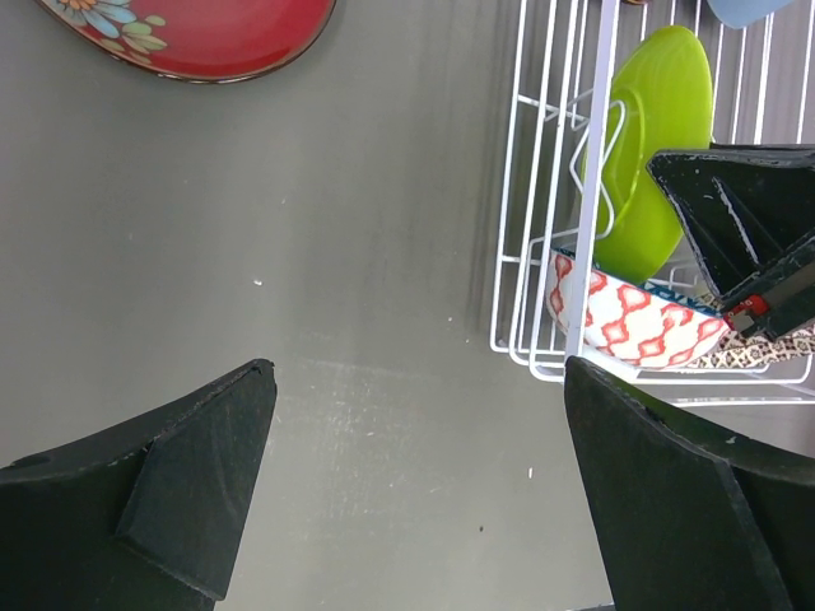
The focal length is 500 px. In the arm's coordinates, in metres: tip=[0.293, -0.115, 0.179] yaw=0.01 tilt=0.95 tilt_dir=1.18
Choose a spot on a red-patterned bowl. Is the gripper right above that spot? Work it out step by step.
Red-patterned bowl: pixel (624, 317)
Going straight down, the gripper lands at: (288, 334)
Gap right in the image ≈ 0.155 m
Gap up in the image ≈ 0.009 m
Image right, in the arm's axes = (cos(yaw), sin(yaw)) = (cos(0.01), sin(0.01)) = (1.000, 0.010)
Image up, in the arm's axes = (-sin(yaw), cos(yaw)) = (-0.010, 1.000)
Move = gap right × image right + gap up × image up = 0.155 × (1.000, 0.010) + 0.009 × (-0.010, 1.000) = (0.155, 0.011) m
Target = tip + move = (0.293, -0.115) + (0.155, 0.011) = (0.448, -0.104) m
Length of the move = √(0.155² + 0.011²) = 0.155 m
Lined up (within 0.02 m)? 0.155 ≥ 0.02, so no
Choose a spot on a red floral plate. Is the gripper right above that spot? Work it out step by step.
Red floral plate: pixel (217, 32)
Going straight down, the gripper lands at: (288, 334)
Gap right in the image ≈ -0.040 m
Gap up in the image ≈ 0.156 m
Image right, in the arm's axes = (cos(yaw), sin(yaw)) = (cos(0.01), sin(0.01)) = (1.000, 0.010)
Image up, in the arm's axes = (-sin(yaw), cos(yaw)) = (-0.010, 1.000)
Move = gap right × image right + gap up × image up = -0.040 × (1.000, 0.010) + 0.156 × (-0.010, 1.000) = (-0.042, 0.156) m
Target = tip + move = (0.293, -0.115) + (-0.042, 0.156) = (0.251, 0.041) m
Length of the move = √((-0.042)² + 0.156²) = 0.162 m
Lined up (within 0.02 m)? 0.162 ≥ 0.02, so no
